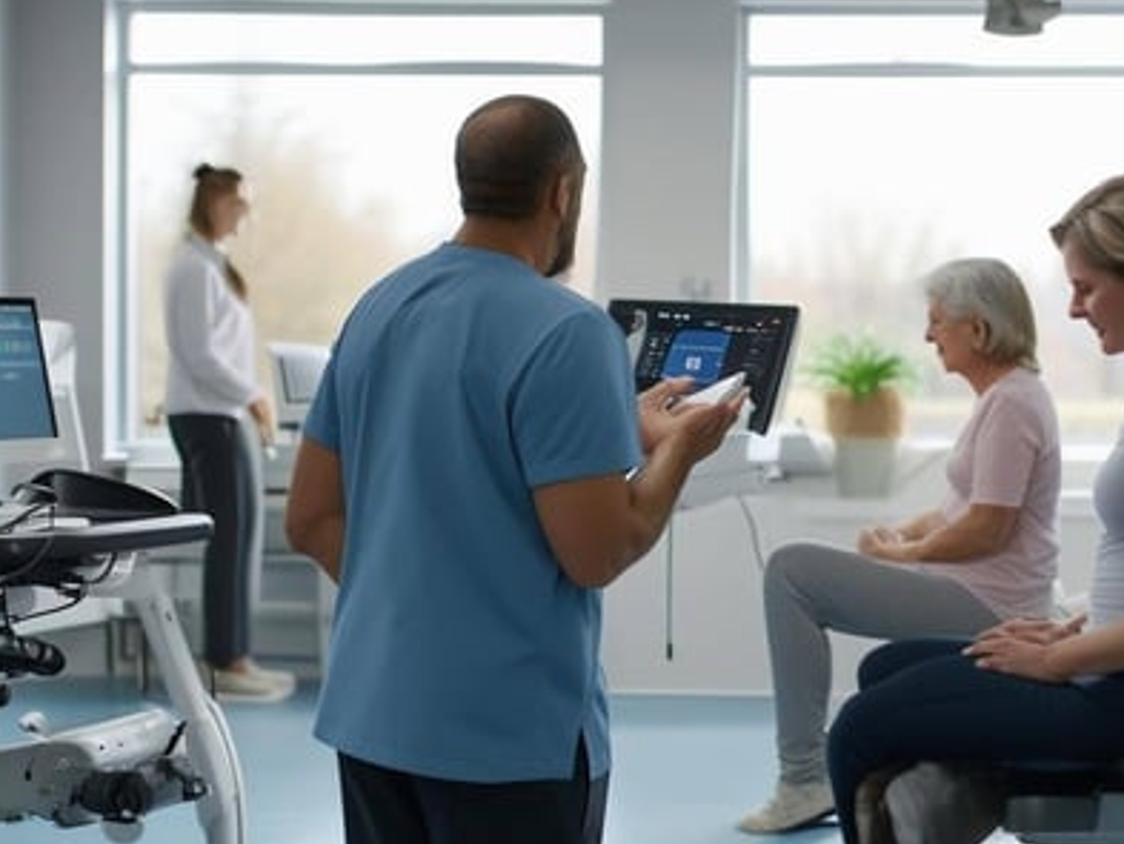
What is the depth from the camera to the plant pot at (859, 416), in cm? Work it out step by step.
Edges: (824, 413), (904, 412)
True size across the line of sight: about 26.7 cm
Size in pixels = sqrt((904 - 824)^2 + (413 - 412)^2) = 80 px
Focal length: about 1840 px
Depth = focal length * true size / size in pixels = 1840 * 26.7 / 80 = 614.1 cm
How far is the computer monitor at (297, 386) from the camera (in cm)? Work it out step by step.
Edges: (297, 342), (297, 430)
True size across the line of sight: about 29.5 cm
Size in pixels = 430 - 342 = 88 px
Depth = focal length * true size / size in pixels = 1840 * 29.5 / 88 = 616.8 cm
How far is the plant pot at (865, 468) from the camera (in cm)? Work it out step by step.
Edges: (833, 469), (896, 469)
True size across the line of sight: about 21.3 cm
Size in pixels = 896 - 833 = 63 px
Depth = focal length * true size / size in pixels = 1840 * 21.3 / 63 = 622.1 cm
